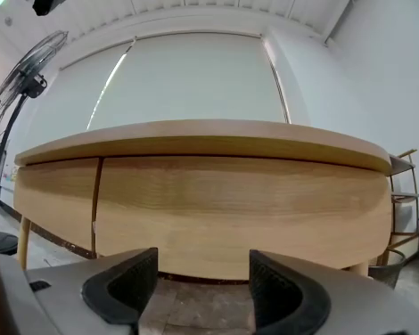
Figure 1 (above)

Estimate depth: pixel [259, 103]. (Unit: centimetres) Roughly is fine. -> 107 cm
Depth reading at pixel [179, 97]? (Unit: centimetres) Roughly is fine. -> 105 cm
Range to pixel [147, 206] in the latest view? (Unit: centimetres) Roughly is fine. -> 11 cm
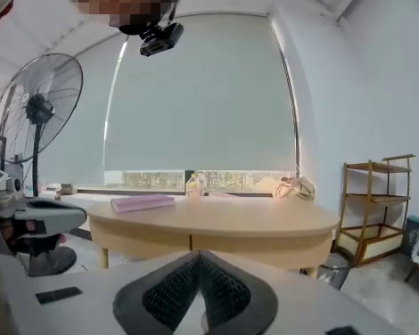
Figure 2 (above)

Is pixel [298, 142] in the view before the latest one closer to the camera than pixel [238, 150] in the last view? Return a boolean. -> true
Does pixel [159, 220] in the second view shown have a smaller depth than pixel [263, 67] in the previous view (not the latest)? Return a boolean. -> true
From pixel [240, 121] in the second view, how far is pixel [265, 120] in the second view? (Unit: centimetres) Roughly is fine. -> 21 cm
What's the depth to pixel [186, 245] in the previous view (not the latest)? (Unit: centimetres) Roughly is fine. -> 10 cm
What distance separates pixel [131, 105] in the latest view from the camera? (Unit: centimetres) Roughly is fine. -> 111 cm
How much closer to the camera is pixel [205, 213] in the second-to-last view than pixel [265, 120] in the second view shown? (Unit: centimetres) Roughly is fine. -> 95 cm
